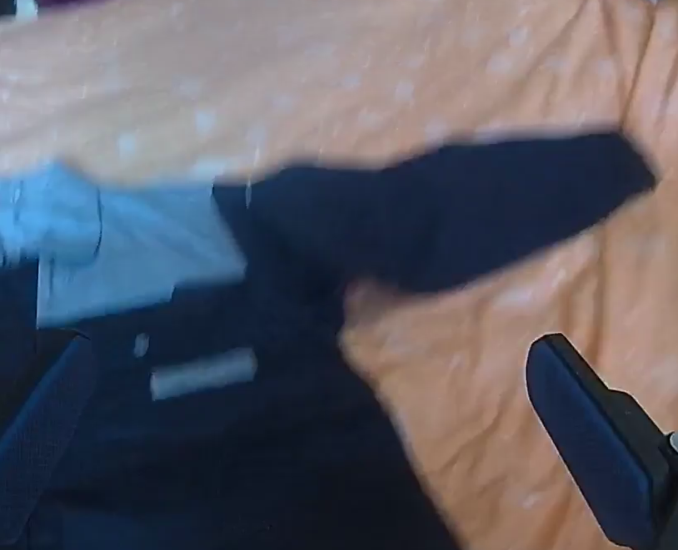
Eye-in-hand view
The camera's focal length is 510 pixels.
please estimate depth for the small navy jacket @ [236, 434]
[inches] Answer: about 12.8 inches
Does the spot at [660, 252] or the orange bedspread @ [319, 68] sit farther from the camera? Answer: the orange bedspread @ [319, 68]
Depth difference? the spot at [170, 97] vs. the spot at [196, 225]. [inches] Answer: about 7.1 inches
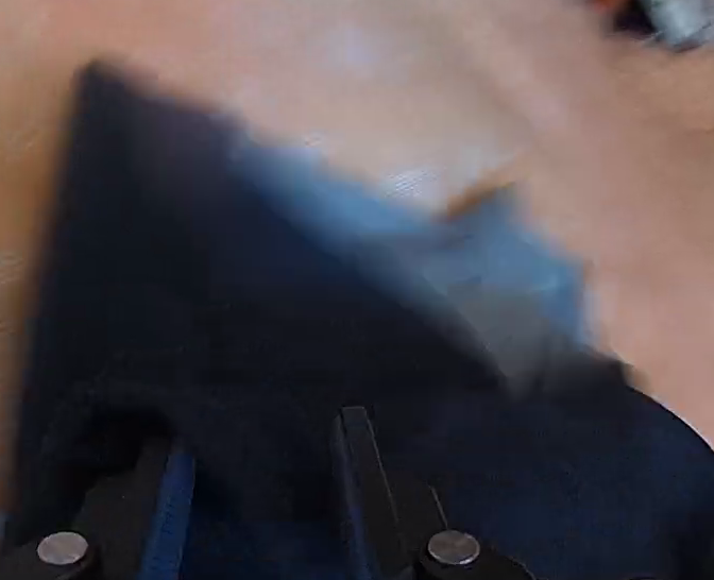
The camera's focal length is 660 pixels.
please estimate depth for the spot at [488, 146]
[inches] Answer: about 13.9 inches
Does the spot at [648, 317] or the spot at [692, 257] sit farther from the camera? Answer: the spot at [692, 257]
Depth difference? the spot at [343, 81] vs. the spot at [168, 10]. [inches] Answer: about 2.7 inches
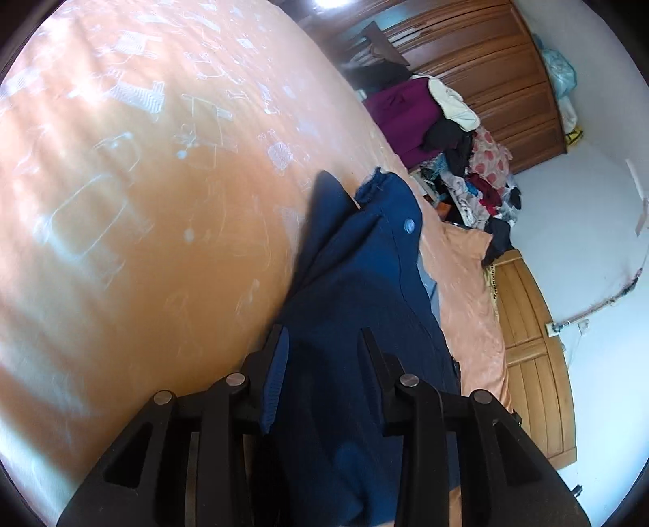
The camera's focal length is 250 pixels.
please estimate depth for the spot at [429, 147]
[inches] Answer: about 47.3 inches
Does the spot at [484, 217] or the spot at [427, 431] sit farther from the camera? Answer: the spot at [484, 217]
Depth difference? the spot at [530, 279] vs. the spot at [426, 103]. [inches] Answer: about 7.4 inches
